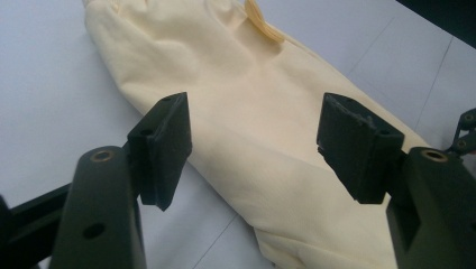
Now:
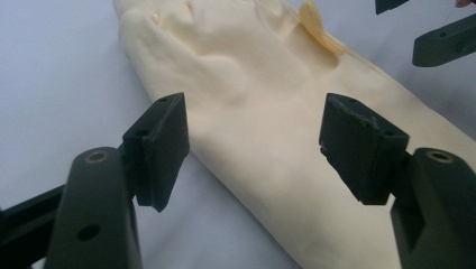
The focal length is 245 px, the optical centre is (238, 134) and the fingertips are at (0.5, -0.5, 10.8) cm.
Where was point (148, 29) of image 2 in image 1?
[108, 15]
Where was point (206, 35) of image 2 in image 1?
[159, 22]
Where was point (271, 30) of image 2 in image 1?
[220, 23]
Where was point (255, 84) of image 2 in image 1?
[205, 66]
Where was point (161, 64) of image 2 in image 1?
[118, 44]
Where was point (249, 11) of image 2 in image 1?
[198, 4]
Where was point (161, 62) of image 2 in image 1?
[118, 42]
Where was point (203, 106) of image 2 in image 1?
[156, 82]
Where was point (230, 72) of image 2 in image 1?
[182, 55]
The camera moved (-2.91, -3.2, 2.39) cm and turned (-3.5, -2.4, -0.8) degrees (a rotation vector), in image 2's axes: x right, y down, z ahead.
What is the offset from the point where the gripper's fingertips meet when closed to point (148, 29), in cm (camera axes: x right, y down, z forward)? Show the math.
Match in image 1: (108, 15)
Lens distortion: small
Without the rotation = (108, 15) rotated by (3.5, 2.4, 0.8) degrees = (119, -3)
Disparity in y = -3 - 29 = -32 px
Pixels from centre = -3 - 134 = -137 px
Depth = (focal length * move down - pixels from centre * move ahead) / disparity = (245 * (-3.2) - (-137) * 2.39) / (-32) = (-784 - (-327.43)) / (-32) = -456.57 / (-32) = 14.3 cm
Right of the camera = (x - centre x) * depth / focal length = (148 - 238) * 14.3 / 245 = -5.3 cm
Down from the camera = (y - centre y) * depth / focal length = (29 - 134) * 14.3 / 245 = -6.1 cm
From the fingertips = (right, down, depth) - fingertips = (-5.3, -6.1, 14.3) - (0.5, -0.5, 10.8) = (-5.8, -5.6, 3.5) cm
Between the fingers? no
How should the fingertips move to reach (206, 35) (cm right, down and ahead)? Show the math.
Match in image 1: (159, 22)
Lens distortion: small
Without the rotation = (159, 22) rotated by (3.5, 2.4, 0.8) degrees = (170, 4)
Disparity in x = 170 - 206 = -36 px
Pixels from centre = 170 - 238 = -68 px
Depth = (focal length * move right - pixels from centre * move ahead) / disparity = (245 * (-2.91) - (-68) * 2.39) / (-36) = (-712.95 - (-162.52)) / (-36) = -550.43 / (-36) = 15.3 cm
Right of the camera = (x - centre x) * depth / focal length = (206 - 238) * 15.3 / 245 = -2.0 cm
Down from the camera = (y - centre y) * depth / focal length = (35 - 134) * 15.3 / 245 = -6.2 cm
From the fingertips = (right, down, depth) - fingertips = (-2.0, -6.2, 15.3) - (0.5, -0.5, 10.8) = (-2.5, -5.7, 4.5) cm
Between the fingers? no
